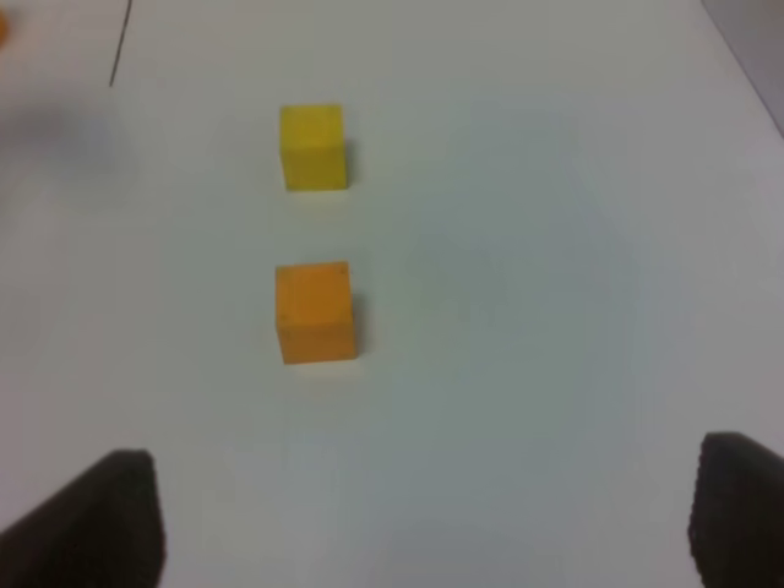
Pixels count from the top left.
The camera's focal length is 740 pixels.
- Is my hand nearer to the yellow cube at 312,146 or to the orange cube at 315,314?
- The orange cube.
